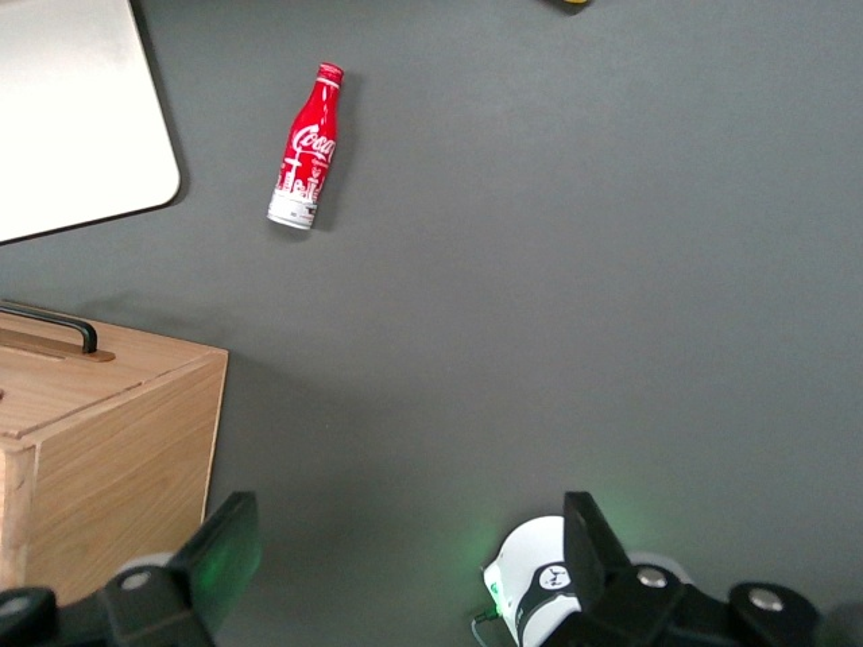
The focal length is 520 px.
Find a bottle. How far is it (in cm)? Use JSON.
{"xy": [310, 147], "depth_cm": 58.8}
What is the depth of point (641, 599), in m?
0.089
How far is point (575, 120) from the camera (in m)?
0.620
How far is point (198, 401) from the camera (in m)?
0.616
